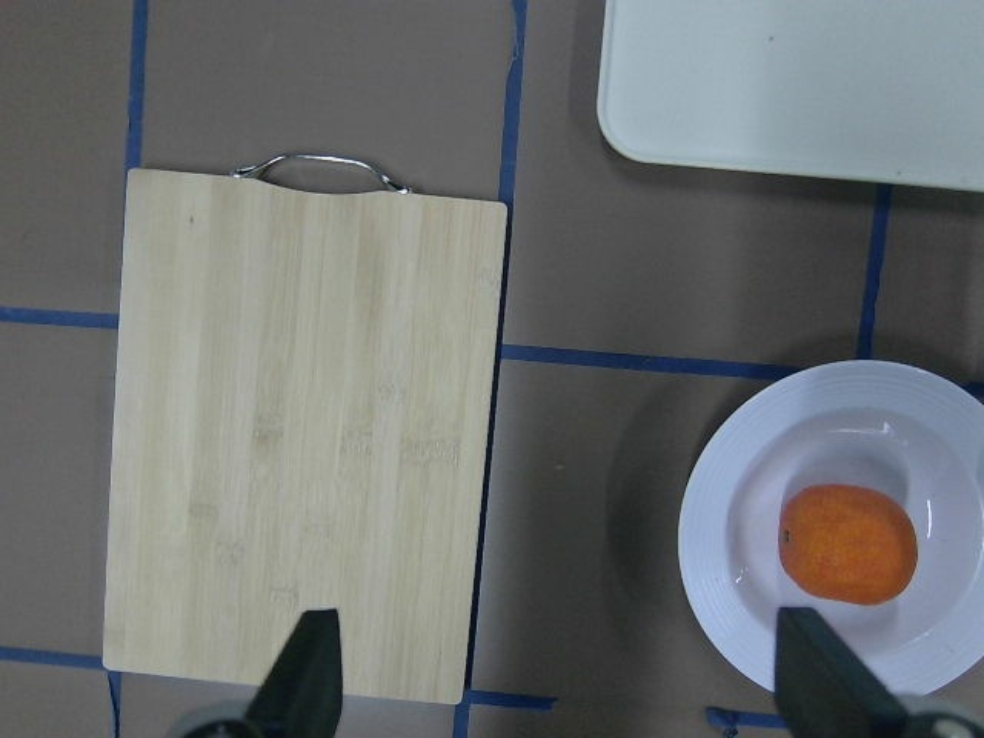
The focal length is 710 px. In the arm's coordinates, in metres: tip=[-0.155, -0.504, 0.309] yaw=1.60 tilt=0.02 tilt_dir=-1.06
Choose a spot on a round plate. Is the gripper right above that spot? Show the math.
Round plate: pixel (886, 426)
Going straight down, the gripper lands at: (524, 402)
Error right in the picture ~ 0.234 m
Error up in the picture ~ -0.017 m
Picture right, in the arm's axes = (cos(yaw), sin(yaw)) = (cos(1.60), sin(1.60)) = (-0.029, 1.000)
Picture up, in the arm's axes = (-sin(yaw), cos(yaw)) = (-1.000, -0.029)
Move = error right * picture right + error up * picture up = 0.234 * (-0.029, 1.000) + (-0.017) * (-1.000, -0.029) = (0.010, 0.234) m
Goal = tip + move = (-0.155, -0.504) + (0.010, 0.234) = (-0.145, -0.270) m
Length of the move = sqrt(0.010**2 + 0.234**2) = 0.234 m
Lined up (within 0.02 m)? 0.234 >= 0.02, so no
